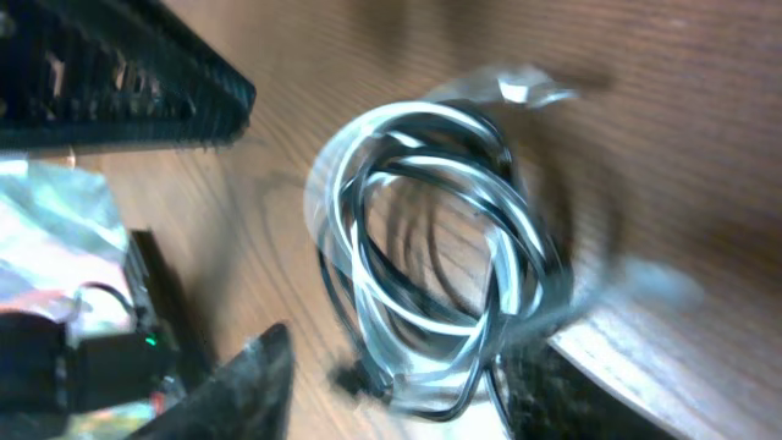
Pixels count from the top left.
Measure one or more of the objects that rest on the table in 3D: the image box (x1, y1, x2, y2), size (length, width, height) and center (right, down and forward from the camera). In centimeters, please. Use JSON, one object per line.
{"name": "coiled black white cable", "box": [305, 100, 572, 422], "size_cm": [16.0, 13.2, 1.7], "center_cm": [0.3, 1.0, 19.3]}

